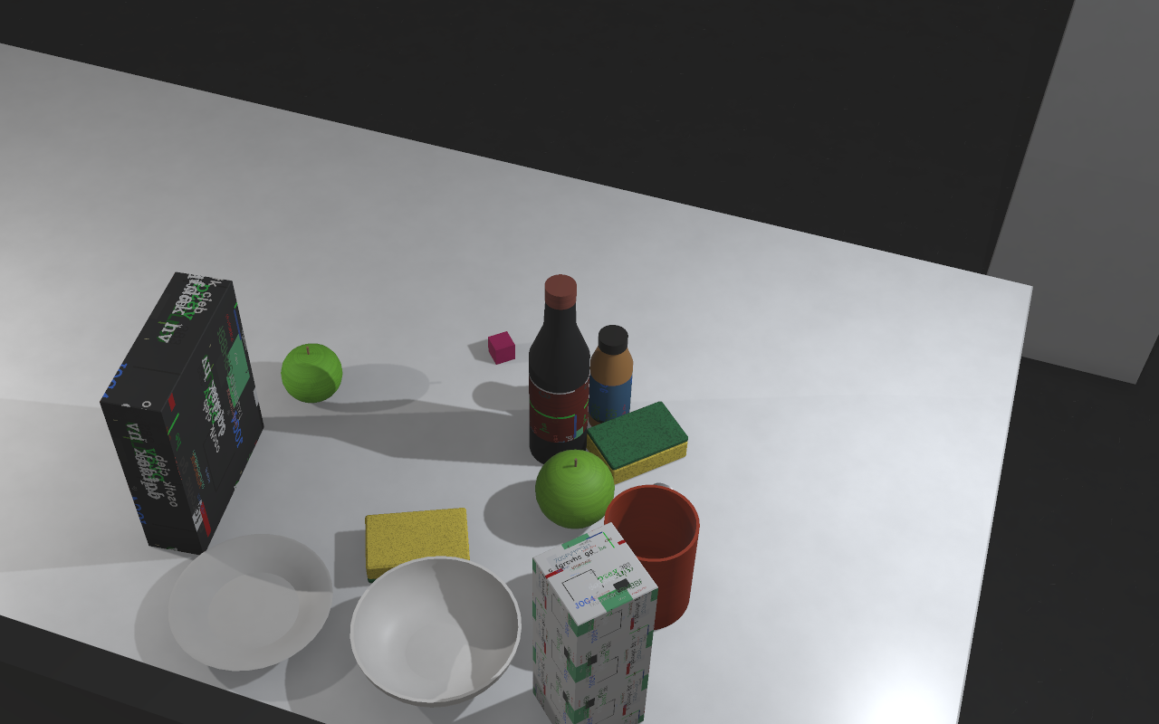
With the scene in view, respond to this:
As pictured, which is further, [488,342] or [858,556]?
[488,342]

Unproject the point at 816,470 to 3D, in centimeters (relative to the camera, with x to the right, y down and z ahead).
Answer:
(24.5, 11.2, 144.9)

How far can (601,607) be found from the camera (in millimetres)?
1080

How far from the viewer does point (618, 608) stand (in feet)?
3.556

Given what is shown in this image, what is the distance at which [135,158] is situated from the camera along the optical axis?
1.773 meters

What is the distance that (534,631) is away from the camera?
1184mm

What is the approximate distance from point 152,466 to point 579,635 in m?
0.444

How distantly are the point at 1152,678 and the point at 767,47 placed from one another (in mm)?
1910

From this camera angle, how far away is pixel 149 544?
1362mm

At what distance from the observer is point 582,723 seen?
1.186 meters

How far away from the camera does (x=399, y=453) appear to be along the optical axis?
1.452 m

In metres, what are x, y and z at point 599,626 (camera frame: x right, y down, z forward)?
(0.016, 0.206, 1.087)

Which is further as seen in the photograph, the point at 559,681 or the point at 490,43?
the point at 490,43

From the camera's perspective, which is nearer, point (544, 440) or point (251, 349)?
point (544, 440)

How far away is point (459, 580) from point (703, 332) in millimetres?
439

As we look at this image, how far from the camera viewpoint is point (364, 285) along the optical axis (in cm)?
162.4

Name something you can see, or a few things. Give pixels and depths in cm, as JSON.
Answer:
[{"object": "plate", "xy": [250, 602], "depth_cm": 131.9}, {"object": "box", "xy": [185, 413], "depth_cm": 125.6}]

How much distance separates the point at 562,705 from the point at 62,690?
0.636 meters
